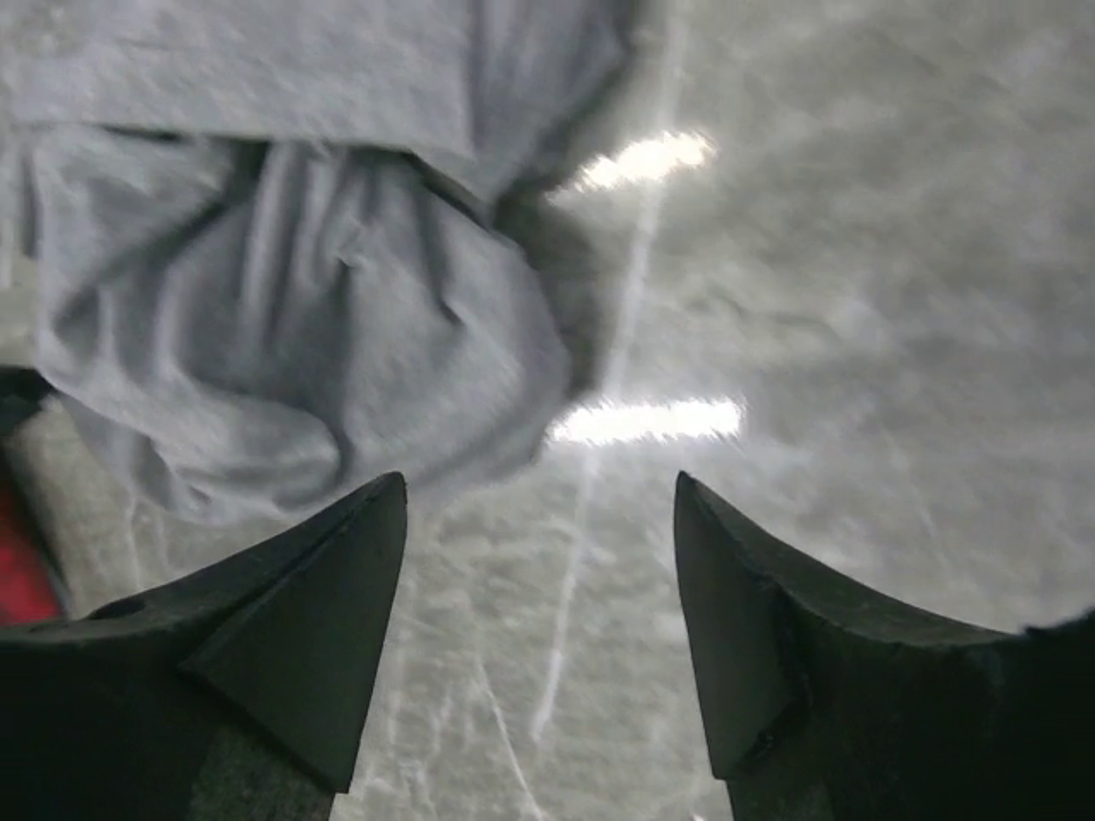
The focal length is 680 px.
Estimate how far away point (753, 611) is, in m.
0.09
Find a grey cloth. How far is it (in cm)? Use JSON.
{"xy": [279, 324], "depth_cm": 20.0}
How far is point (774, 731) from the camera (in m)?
0.08
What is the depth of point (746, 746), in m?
0.09
